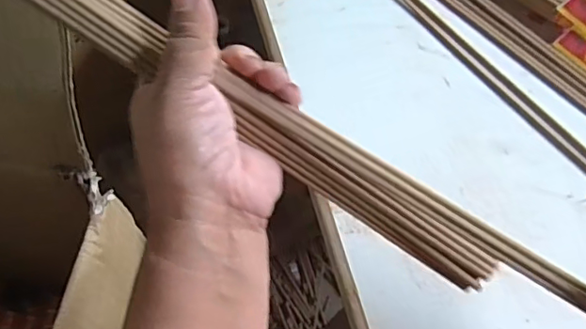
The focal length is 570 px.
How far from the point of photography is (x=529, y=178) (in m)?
0.412

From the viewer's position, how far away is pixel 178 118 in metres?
0.244

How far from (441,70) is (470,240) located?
20.8 centimetres

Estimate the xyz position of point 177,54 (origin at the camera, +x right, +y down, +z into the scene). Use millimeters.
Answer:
(-52, -49, 249)

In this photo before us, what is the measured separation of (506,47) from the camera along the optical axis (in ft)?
1.506

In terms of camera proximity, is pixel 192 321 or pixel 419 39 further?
pixel 419 39

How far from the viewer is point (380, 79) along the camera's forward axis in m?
0.445

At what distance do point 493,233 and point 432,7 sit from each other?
266mm

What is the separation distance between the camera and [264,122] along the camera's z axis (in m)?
0.270

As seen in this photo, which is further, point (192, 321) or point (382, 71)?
point (382, 71)

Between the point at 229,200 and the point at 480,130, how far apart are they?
0.802 ft

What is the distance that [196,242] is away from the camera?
24.0cm

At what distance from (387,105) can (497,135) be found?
0.261ft

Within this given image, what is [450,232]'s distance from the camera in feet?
0.905

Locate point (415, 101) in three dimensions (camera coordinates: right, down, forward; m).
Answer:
(0.089, -0.048, 0.437)

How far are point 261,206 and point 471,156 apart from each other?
0.210m

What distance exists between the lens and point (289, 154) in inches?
10.74

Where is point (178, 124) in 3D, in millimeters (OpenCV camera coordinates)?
(-51, -18, 243)

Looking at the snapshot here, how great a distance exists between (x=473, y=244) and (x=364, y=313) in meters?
0.110

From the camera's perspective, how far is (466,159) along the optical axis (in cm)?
41.6
